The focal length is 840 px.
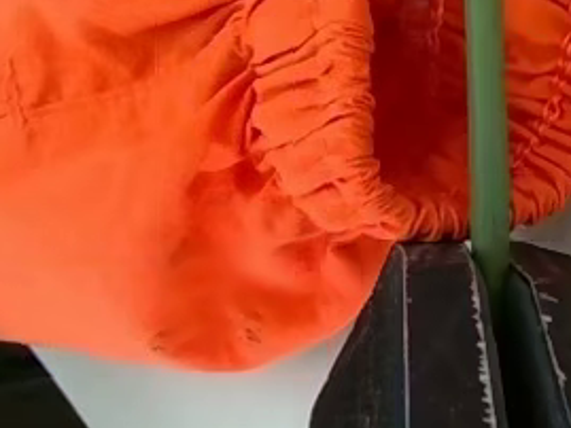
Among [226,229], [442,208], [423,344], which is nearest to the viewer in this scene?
[423,344]

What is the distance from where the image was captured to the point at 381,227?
88 mm

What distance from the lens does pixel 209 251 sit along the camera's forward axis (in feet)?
0.383

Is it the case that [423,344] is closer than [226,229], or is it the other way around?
[423,344]

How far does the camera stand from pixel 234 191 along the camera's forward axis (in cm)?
11.2

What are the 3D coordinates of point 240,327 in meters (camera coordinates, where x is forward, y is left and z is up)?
(0.118, 0.006, -0.015)

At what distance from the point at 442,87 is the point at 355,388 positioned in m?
0.043

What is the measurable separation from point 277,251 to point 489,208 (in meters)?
0.036

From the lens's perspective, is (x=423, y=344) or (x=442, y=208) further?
(x=442, y=208)

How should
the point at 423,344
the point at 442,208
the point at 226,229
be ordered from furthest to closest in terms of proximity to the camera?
1. the point at 226,229
2. the point at 442,208
3. the point at 423,344

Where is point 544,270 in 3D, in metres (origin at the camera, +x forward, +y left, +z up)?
(0.074, -0.023, -0.005)

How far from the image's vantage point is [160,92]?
0.118 metres

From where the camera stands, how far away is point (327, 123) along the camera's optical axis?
0.295 feet

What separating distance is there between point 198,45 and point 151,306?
0.120ft

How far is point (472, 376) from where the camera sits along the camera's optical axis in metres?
0.063

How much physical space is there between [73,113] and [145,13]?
2.0 centimetres

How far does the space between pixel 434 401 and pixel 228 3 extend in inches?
2.66

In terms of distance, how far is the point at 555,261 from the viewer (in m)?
0.076

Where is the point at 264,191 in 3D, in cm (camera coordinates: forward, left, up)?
(10.9, 0.2, 0.3)

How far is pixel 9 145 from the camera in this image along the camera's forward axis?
0.453 ft

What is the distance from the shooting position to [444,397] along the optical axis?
0.061 meters
